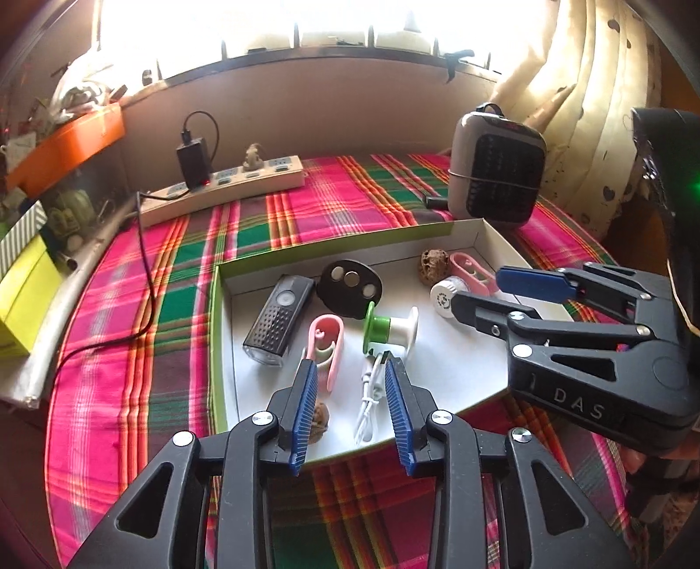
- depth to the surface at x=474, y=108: 436 mm
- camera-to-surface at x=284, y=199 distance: 320 mm
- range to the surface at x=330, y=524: 104 mm
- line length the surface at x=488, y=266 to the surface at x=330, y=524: 244 mm
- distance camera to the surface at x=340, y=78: 376 mm
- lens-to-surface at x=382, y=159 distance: 434 mm
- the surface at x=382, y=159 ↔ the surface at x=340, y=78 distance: 185 mm
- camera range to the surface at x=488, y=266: 234 mm
